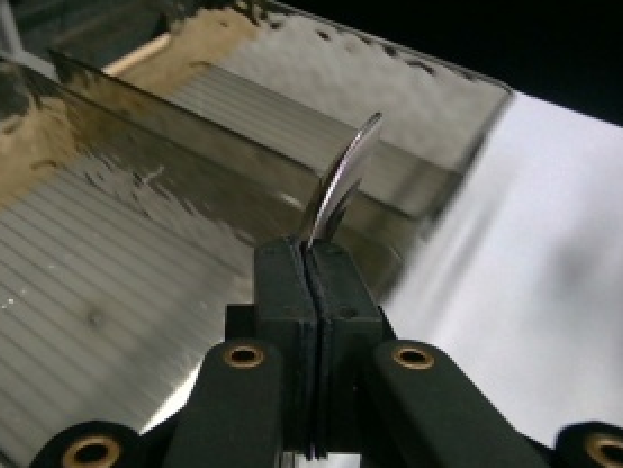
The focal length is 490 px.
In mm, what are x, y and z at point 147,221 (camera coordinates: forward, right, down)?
(304, -106, -8)

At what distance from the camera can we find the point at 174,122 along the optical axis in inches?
10.50

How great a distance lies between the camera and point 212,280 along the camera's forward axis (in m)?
0.282

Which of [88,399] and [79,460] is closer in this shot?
[79,460]

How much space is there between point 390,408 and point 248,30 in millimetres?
384

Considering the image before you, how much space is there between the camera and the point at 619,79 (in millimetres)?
624

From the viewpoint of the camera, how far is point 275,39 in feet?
1.273

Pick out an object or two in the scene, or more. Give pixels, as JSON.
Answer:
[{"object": "thin metal utensil", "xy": [345, 181]}]

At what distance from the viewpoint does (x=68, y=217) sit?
0.973 ft

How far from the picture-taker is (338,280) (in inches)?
3.78

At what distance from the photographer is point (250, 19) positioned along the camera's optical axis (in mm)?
388

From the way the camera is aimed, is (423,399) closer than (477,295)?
Yes

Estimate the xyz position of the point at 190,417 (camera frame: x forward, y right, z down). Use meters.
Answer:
(0.059, -0.015, 0.023)

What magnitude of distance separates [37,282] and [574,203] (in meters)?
0.365

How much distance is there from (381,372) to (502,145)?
0.376 metres

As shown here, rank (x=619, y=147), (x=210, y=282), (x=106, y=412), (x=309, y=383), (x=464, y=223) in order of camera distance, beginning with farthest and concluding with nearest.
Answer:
(x=619, y=147), (x=464, y=223), (x=210, y=282), (x=106, y=412), (x=309, y=383)

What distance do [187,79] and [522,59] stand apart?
1.515 ft

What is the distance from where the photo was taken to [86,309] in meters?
0.257
